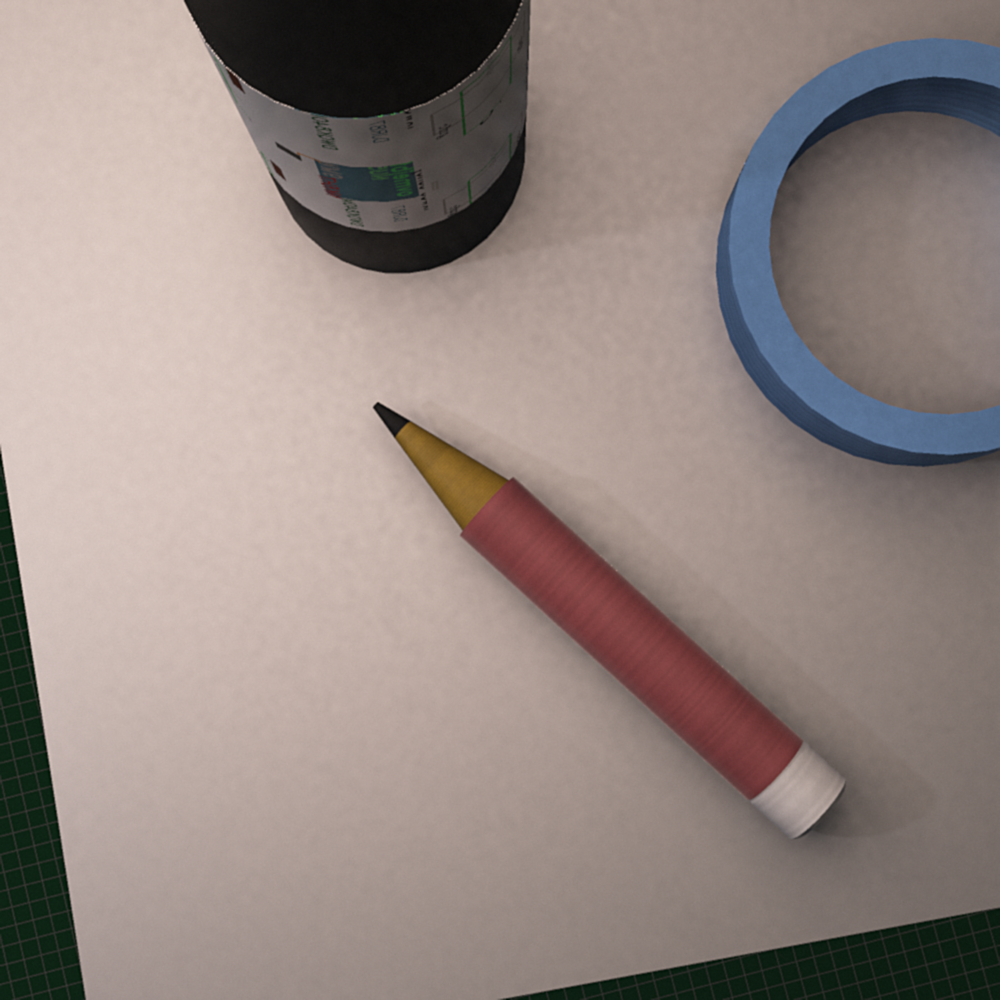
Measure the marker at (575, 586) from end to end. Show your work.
Actual size ≈ 13.5 cm
Edges: (376, 404), (825, 815)
Size in pixels = √((825 - 376)² + (815 - 404)²) = 609 px
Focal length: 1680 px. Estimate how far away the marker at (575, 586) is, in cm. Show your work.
Depth = focal length · actual size / size in pixels = 1680 · 13.5 / 609 = 37.2 cm
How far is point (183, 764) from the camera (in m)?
0.384
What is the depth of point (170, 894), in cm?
38.2
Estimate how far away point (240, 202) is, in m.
0.396
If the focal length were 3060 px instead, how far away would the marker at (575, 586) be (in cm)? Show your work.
Depth = focal length · actual size / size in pixels = 3060 · 13.5 / 609 = 67.8 cm
